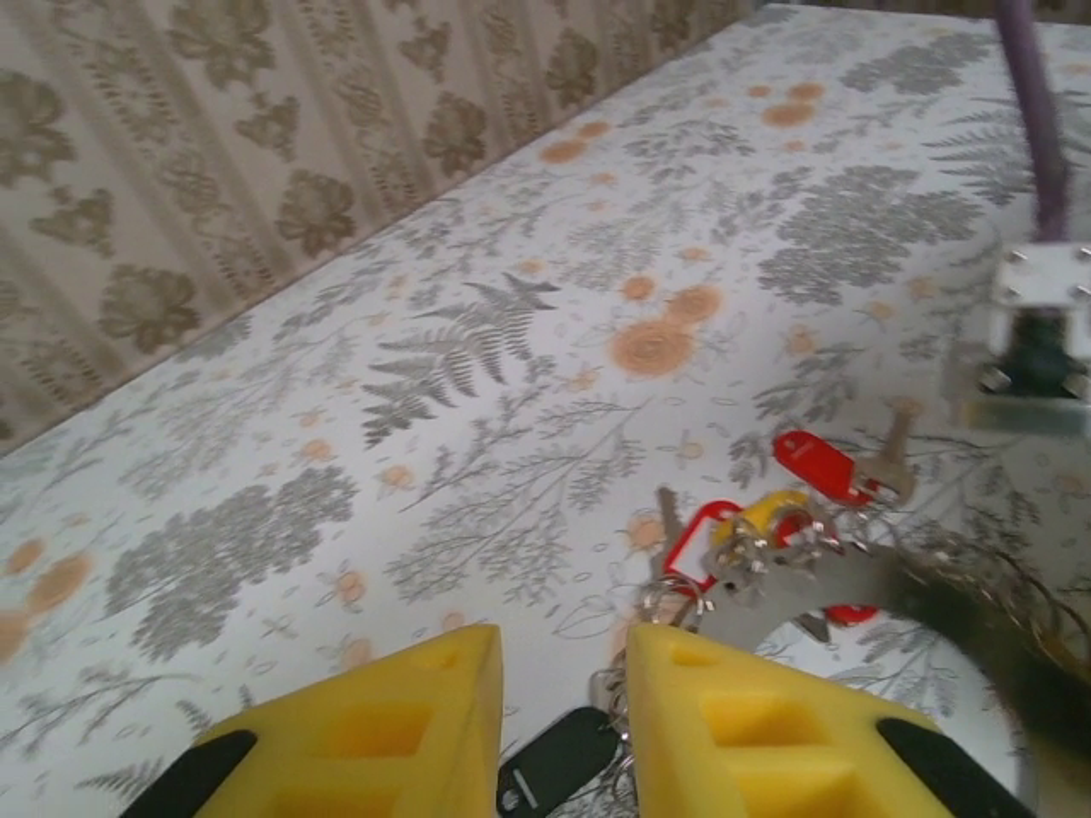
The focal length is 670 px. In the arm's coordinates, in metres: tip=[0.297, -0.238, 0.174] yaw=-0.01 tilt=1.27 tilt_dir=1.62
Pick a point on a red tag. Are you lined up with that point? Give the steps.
Red tag: pixel (684, 561)
Going straight down, the gripper lands: below the image
Offset right in the image ≈ 0.021 m
Offset up in the image ≈ 0.111 m
Image right, in the arm's axes = (cos(yaw), sin(yaw)) = (cos(-0.01), sin(-0.01)) = (1.000, -0.010)
Image up, in the arm's axes = (-sin(yaw), cos(yaw)) = (0.010, 1.000)
Move = offset right × image right + offset up × image up = 0.021 × (1.000, -0.010) + 0.111 × (0.010, 1.000) = (0.022, 0.111) m
New position = tip + move = (0.297, -0.238) + (0.022, 0.111) = (0.319, -0.127) m
Length of the move = √(0.022² + 0.111²) = 0.113 m
Lined up (within 0.02 m)? 0.113 ≥ 0.02, so no
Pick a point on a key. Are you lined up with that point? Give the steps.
Key: pixel (888, 469)
Going straight down, the gripper lands: below the image
Offset right in the image ≈ 0.114 m
Offset up in the image ≈ 0.143 m
Image right, in the arm's axes = (cos(yaw), sin(yaw)) = (cos(-0.01), sin(-0.01)) = (1.000, -0.010)
Image up, in the arm's axes = (-sin(yaw), cos(yaw)) = (0.010, 1.000)
Move = offset right × image right + offset up × image up = 0.114 × (1.000, -0.010) + 0.143 × (0.010, 1.000) = (0.115, 0.142) m
New position = tip + move = (0.297, -0.238) + (0.115, 0.142) = (0.412, -0.096) m
Length of the move = √(0.115² + 0.142²) = 0.183 m
Lined up (within 0.02 m)? 0.183 ≥ 0.02, so no
